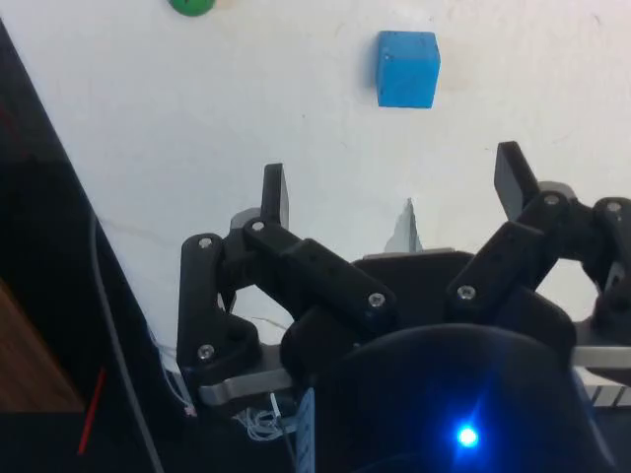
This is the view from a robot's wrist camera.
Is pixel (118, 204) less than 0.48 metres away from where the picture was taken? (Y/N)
N.
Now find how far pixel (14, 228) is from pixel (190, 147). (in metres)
Around 1.171 metres.
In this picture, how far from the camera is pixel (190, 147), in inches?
Estimated at 25.4 inches.
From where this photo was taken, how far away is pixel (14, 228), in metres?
Its depth is about 1.605 metres.
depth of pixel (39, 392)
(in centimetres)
It's 111.2 centimetres away.
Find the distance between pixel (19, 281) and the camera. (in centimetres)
It's roughly 152.3 centimetres from the lens.
